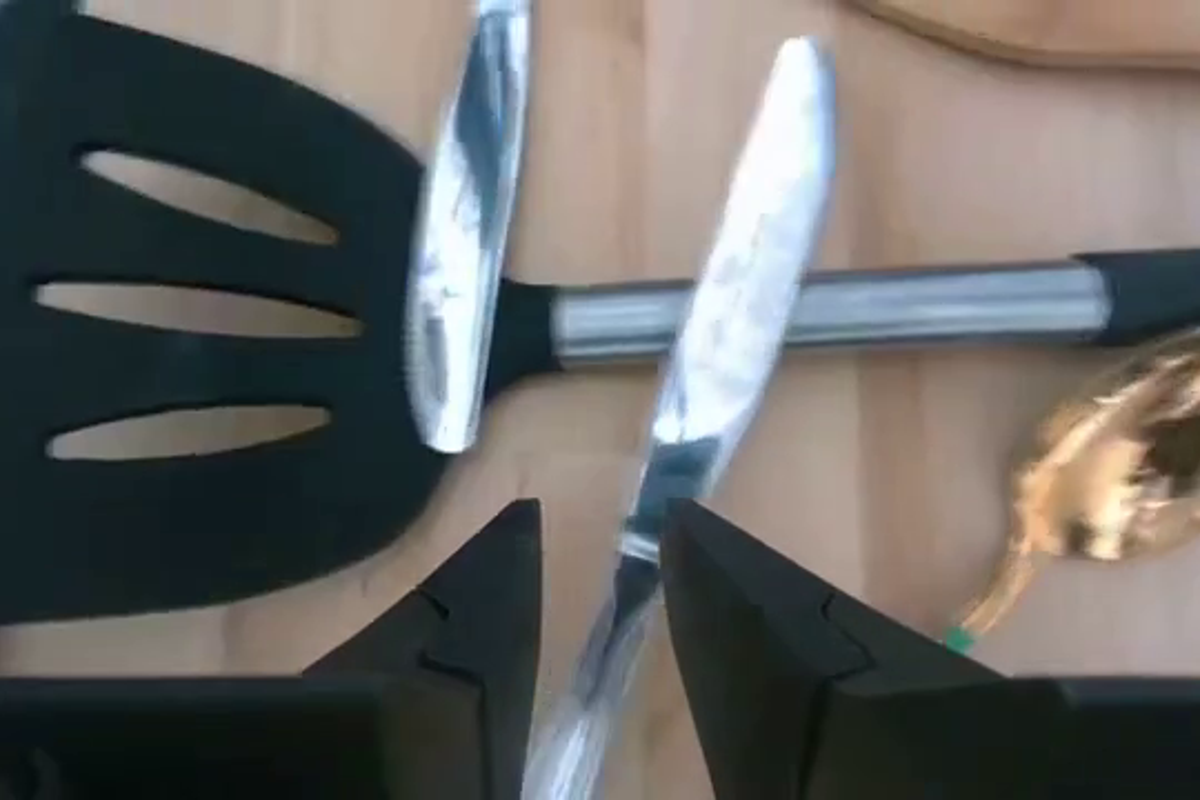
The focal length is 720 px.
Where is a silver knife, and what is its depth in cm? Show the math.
Location: (765, 243)
Endpoints: (654, 415), (736, 444)
Span in pixels = √((736 − 654)² + (444 − 415)²) = 87 px
True span ≈ 1.7 cm
Distance = focal length × true span / span in pixels = 720 × 1.7 / 87 = 14.1 cm
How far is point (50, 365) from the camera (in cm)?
13.1
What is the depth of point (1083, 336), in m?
0.140
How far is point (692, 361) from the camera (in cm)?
14.4
